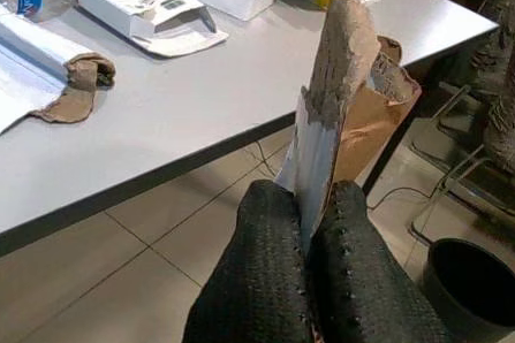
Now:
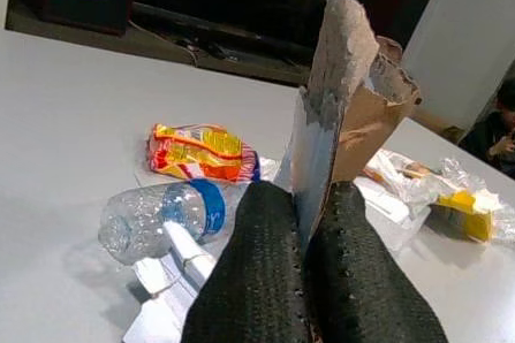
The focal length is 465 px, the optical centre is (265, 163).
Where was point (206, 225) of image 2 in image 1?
out of view
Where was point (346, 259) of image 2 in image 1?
on the gripper
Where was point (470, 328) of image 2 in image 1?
hidden
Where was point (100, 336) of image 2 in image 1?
out of view
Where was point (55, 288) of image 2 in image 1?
out of view
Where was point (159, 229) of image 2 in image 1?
out of view
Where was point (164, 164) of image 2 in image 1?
out of view
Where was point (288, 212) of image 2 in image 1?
on the gripper
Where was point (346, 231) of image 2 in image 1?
on the gripper
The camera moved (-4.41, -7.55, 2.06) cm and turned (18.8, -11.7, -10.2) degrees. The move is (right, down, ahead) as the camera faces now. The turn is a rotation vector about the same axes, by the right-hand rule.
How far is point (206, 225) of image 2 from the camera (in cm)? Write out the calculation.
Match in image 1: out of view, so can't triangulate
Estimated depth ≈ 37.4 cm
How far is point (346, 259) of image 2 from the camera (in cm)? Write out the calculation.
Match in image 1: it moves with the camera, so can't triangulate
Estimated depth ≈ 6.8 cm
